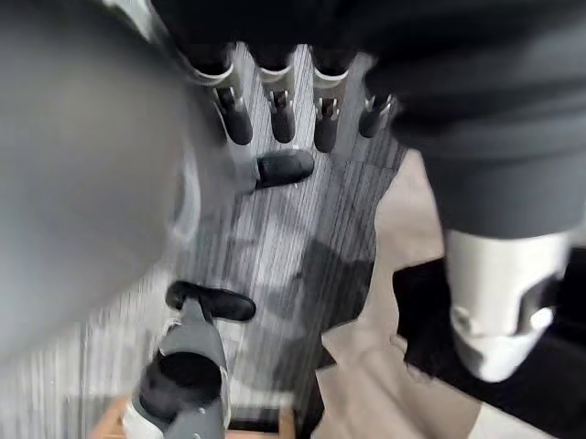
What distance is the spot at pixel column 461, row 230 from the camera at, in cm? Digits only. 6.5
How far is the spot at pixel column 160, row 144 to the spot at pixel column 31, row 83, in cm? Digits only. 3.5
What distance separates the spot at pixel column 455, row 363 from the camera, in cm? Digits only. 14.3
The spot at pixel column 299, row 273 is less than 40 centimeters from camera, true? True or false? False
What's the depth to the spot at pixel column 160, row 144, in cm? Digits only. 9.3
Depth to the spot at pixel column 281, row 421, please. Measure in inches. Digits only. 30.1
